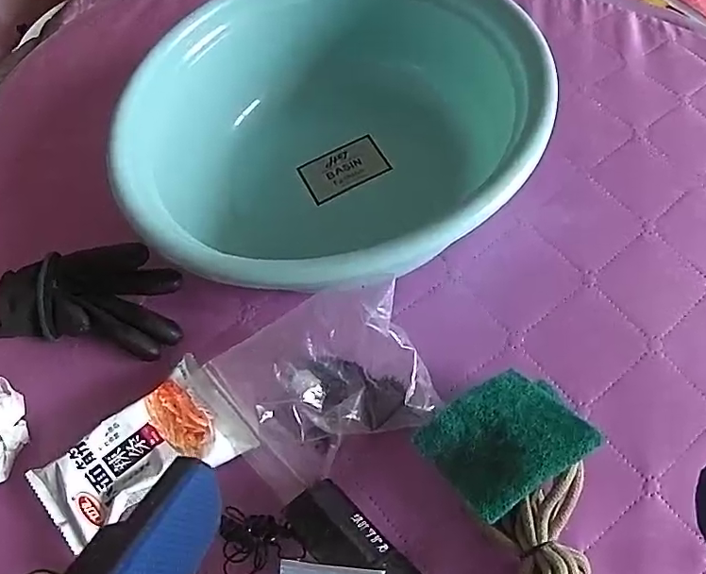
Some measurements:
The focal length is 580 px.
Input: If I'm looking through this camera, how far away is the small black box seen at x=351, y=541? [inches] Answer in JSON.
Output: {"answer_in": 11}
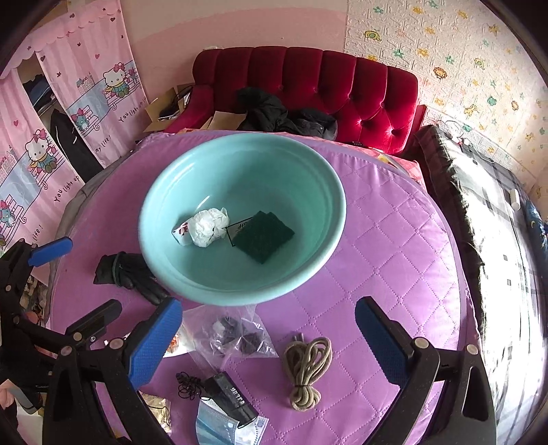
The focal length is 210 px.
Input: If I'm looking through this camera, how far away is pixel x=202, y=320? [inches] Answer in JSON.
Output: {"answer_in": 9}
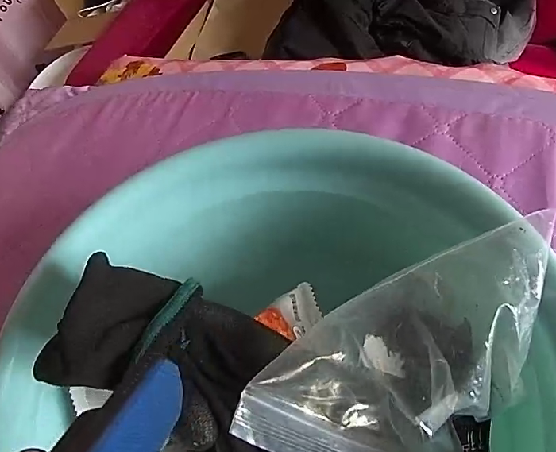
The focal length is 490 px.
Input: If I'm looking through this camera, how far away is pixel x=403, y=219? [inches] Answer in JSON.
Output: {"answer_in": 9}
